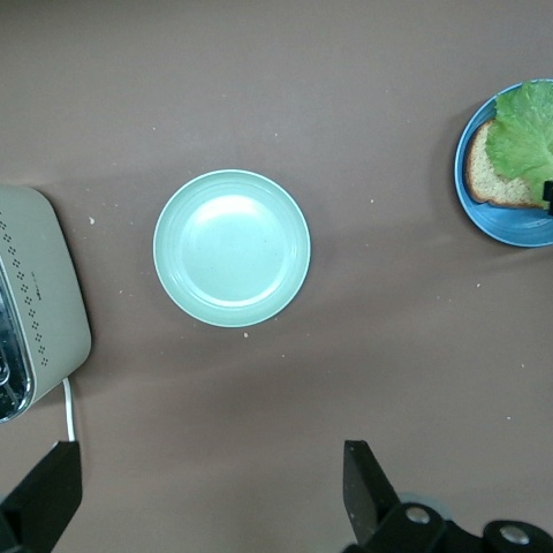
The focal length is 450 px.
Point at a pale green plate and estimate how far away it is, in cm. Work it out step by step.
Pixel: (232, 248)
Edge pixels: (175, 192), (288, 305)
Size in the image = sqrt((288 - 175)^2 + (305 - 192)^2) = 160 px
True size: about 20.1 cm
Distance from the camera = focal length * true size / size in the image = 450 * 20.1 / 160 = 56.5 cm
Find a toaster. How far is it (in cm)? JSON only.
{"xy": [38, 287], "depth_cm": 47.9}
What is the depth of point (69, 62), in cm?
56.0
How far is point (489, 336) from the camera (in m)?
0.591
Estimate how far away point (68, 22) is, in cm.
55.3
